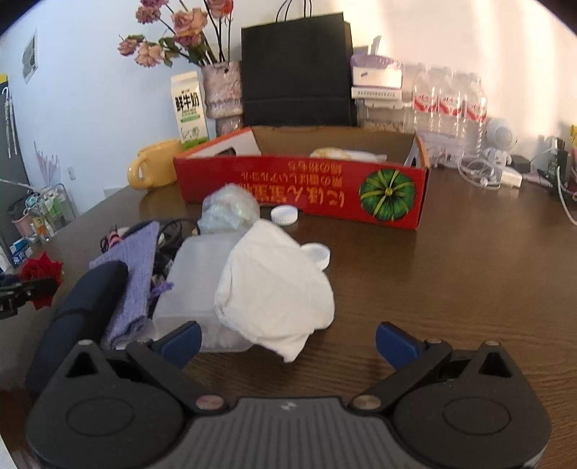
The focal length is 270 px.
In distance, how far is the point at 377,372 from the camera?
0.147 m

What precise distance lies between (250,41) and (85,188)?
1321 mm

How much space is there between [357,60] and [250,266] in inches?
19.55

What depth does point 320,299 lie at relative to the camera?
0.150 m

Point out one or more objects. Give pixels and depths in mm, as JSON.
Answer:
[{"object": "white cloth", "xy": [274, 289], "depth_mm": 140}]

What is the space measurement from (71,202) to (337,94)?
1.806 m

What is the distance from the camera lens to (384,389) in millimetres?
61

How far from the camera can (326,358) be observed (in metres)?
0.160

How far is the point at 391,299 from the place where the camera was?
19.5 cm

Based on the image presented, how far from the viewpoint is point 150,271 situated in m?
0.185

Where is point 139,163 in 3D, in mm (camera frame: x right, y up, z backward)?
(-276, 178, -416)

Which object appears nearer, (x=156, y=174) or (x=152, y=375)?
(x=152, y=375)

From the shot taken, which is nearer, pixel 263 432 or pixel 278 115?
pixel 263 432

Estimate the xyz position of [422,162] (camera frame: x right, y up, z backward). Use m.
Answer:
(0.148, 0.109, -0.261)

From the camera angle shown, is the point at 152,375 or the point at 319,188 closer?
the point at 152,375

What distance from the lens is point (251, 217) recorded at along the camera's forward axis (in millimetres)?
228

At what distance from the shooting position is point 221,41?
1.617 ft

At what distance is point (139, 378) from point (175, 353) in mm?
25
